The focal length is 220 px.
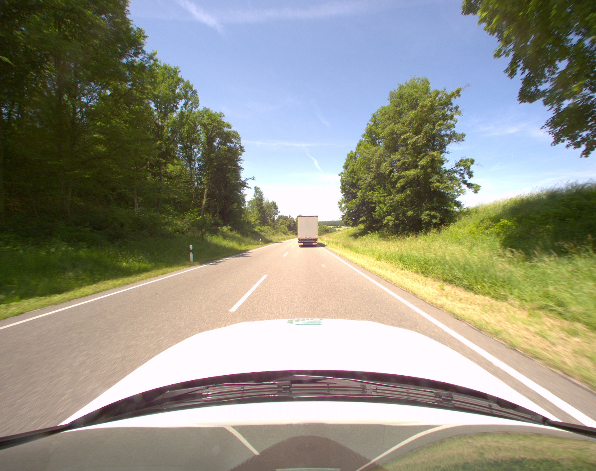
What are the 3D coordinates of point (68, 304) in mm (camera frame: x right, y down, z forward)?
(-5448, 1611, 5189)

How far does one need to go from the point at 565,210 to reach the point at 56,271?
898 inches

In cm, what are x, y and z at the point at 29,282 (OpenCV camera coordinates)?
(-921, 161, 753)

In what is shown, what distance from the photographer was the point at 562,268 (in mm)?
5599

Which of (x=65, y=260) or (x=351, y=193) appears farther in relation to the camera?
(x=351, y=193)

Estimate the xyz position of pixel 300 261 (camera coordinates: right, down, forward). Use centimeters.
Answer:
(-13, 159, 1329)

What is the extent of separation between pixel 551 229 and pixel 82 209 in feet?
94.0

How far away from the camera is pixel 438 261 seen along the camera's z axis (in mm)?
7732

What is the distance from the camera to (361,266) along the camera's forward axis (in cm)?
1062

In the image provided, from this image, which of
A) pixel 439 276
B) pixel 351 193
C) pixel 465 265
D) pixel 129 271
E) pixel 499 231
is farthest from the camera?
pixel 351 193

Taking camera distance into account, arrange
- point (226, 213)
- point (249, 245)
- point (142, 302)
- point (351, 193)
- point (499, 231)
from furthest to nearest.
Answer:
point (226, 213), point (351, 193), point (249, 245), point (499, 231), point (142, 302)

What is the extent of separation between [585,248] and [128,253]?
1983 centimetres

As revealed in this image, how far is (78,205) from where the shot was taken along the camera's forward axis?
20.9 meters

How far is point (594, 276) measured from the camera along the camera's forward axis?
414cm

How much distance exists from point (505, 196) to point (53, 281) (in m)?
23.9

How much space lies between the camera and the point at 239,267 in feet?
36.1

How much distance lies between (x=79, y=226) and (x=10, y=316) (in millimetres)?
15690

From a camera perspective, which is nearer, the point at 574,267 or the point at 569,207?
the point at 574,267

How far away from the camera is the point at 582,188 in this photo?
12107 millimetres

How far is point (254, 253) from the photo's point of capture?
63.9 ft

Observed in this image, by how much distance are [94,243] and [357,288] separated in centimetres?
1567

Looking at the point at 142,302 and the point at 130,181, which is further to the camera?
the point at 130,181

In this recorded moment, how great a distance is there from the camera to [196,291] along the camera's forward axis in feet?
20.3
